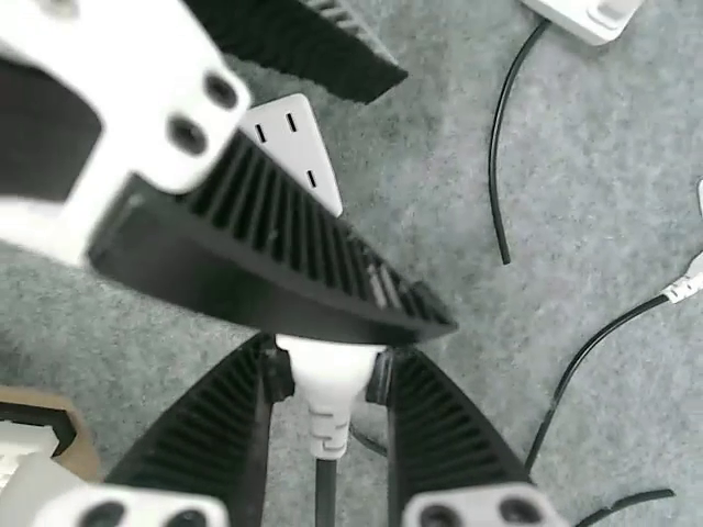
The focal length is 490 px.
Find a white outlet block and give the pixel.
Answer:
[288,136]

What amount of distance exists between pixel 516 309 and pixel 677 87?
129 millimetres

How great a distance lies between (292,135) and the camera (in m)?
0.185

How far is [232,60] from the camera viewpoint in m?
0.190

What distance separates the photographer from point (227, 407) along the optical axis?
0.094 metres

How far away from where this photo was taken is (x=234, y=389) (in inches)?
3.89

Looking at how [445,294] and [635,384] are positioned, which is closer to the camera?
[445,294]

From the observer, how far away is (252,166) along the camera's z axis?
7.4 cm

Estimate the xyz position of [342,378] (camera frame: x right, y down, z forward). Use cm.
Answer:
(-0.4, 2.6, 11.1)

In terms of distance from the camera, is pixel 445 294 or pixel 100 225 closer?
pixel 100 225

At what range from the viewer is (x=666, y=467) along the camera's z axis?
0.997 ft

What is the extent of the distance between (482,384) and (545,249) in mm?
76

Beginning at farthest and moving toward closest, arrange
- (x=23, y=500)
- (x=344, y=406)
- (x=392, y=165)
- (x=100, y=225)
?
(x=392, y=165)
(x=23, y=500)
(x=344, y=406)
(x=100, y=225)

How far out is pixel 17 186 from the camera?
70 mm

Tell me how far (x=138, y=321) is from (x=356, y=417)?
0.111 meters

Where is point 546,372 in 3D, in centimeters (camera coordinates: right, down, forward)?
(9.8, 5.8, 26.3)

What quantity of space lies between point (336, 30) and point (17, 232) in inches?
2.92

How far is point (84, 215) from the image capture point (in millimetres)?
72
